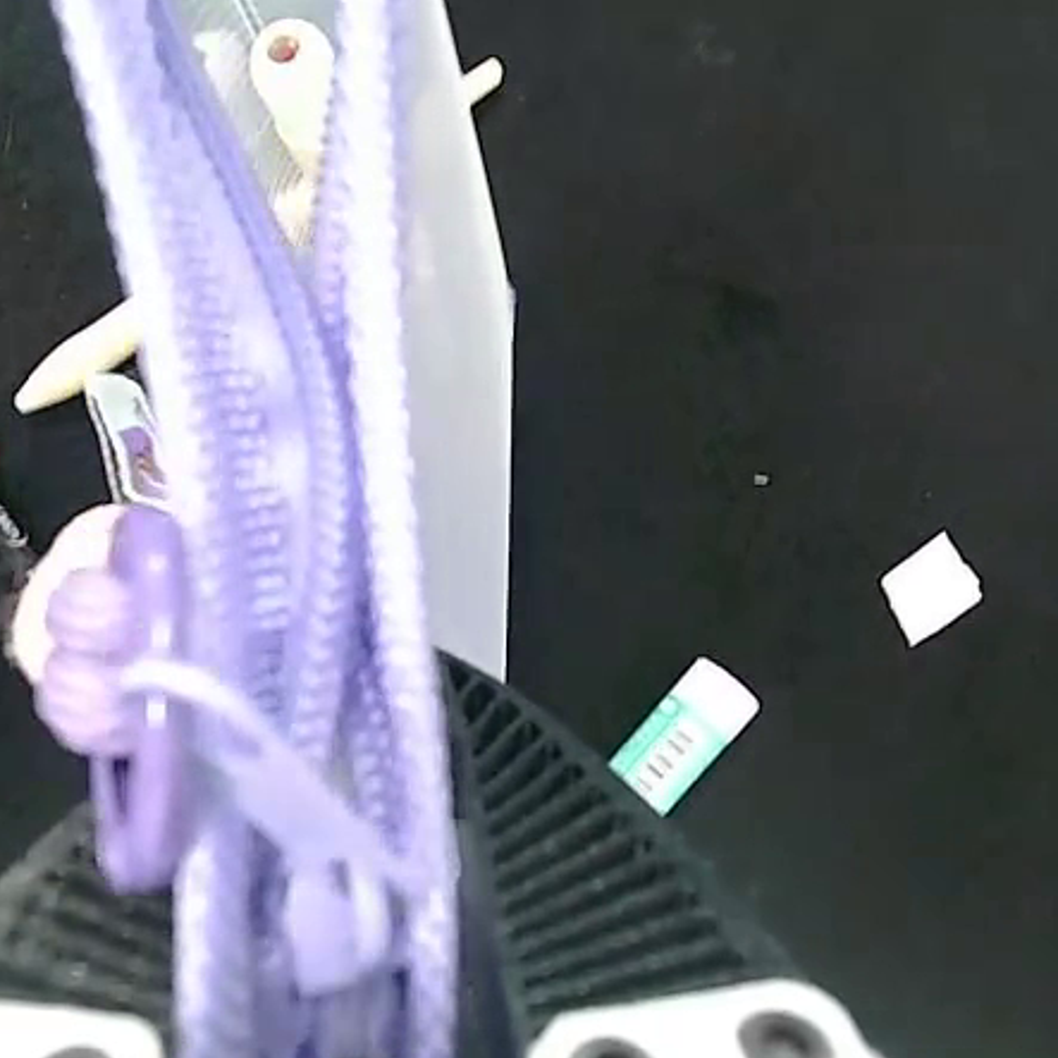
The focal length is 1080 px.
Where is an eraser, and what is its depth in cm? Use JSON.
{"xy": [684, 734], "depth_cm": 28.2}
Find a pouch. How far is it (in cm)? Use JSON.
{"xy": [328, 431], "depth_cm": 10.2}
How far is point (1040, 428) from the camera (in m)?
0.299
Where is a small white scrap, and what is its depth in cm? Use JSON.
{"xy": [927, 586], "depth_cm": 29.7}
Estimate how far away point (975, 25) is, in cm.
29.2
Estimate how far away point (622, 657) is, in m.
0.289
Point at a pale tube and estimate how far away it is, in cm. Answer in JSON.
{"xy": [82, 357], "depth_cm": 26.5}
